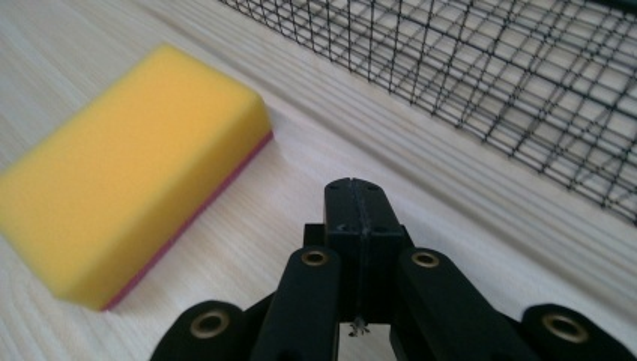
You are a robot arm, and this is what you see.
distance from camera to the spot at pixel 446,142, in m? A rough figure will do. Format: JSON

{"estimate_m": 0.16}

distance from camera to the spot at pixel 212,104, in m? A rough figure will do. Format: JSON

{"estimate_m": 0.15}

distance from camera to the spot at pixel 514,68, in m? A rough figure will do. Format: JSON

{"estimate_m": 0.17}

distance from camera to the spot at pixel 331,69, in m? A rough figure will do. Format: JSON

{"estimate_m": 0.19}

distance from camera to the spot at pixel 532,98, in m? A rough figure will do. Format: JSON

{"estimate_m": 0.16}

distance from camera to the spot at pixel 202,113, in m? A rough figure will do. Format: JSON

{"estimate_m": 0.14}

